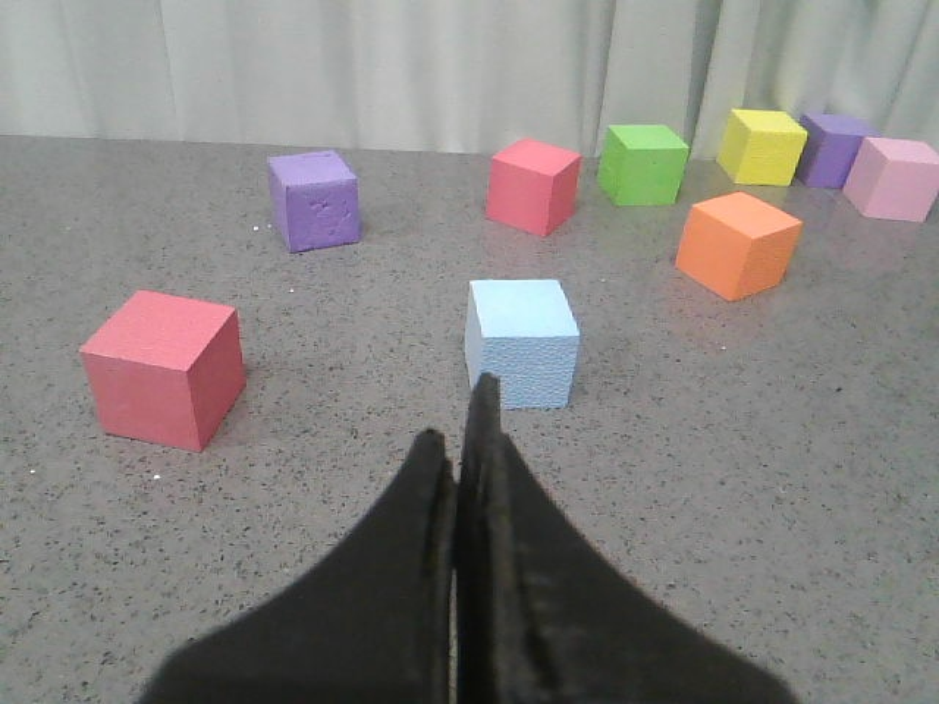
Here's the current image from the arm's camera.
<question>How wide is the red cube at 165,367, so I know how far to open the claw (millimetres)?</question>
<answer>93 millimetres.</answer>
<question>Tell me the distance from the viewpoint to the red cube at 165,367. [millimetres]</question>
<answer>370 millimetres.</answer>
